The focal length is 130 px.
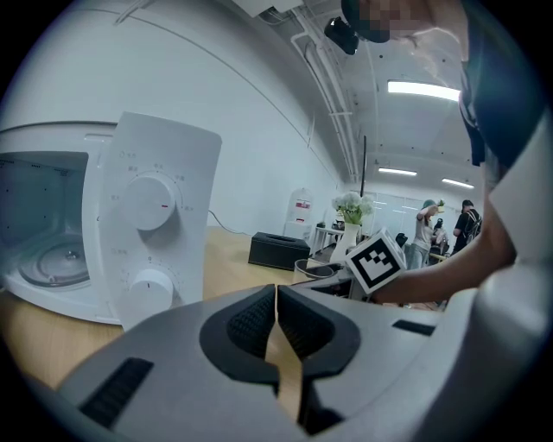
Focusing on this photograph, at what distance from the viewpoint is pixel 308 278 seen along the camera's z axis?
0.727 ft

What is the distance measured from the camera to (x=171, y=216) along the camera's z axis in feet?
0.298

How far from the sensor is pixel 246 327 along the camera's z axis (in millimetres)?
67

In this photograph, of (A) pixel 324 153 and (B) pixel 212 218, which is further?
(A) pixel 324 153

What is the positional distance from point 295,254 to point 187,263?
37.9 centimetres

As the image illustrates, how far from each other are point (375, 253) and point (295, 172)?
1866 millimetres

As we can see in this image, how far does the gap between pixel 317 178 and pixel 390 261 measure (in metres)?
2.633

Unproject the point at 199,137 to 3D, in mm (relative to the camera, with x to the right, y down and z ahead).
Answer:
(-65, -72, 92)

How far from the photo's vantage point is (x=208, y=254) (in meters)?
0.443

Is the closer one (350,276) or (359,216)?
(350,276)

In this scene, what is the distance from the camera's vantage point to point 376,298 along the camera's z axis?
0.162 meters

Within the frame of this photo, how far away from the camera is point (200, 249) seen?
0.111 metres

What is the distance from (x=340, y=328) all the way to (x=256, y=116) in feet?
4.990

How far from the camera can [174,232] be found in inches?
3.72

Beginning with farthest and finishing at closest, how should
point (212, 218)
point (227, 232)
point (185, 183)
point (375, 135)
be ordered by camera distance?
point (375, 135)
point (212, 218)
point (227, 232)
point (185, 183)

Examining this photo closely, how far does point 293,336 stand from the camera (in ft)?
0.259

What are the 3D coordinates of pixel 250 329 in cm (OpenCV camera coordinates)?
(-1.6, 7.0, 6.9)
